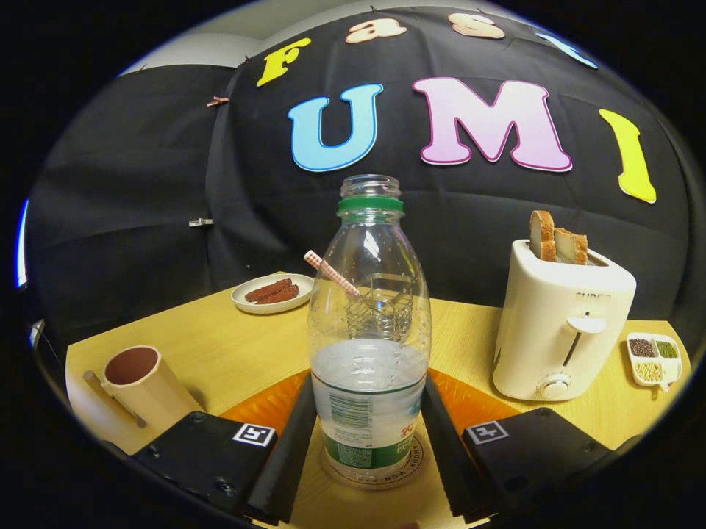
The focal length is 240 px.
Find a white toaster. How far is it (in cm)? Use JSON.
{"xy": [568, 300], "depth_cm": 13.9}
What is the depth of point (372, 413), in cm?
9.2
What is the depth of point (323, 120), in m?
0.578
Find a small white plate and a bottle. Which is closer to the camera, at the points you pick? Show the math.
Small white plate: pixel (300, 280), depth ≈ 61.5 cm
Bottle: pixel (368, 314), depth ≈ 9.6 cm
Depths: 9.6 < 61.5
Closer to the camera: bottle
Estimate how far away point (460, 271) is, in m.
0.514
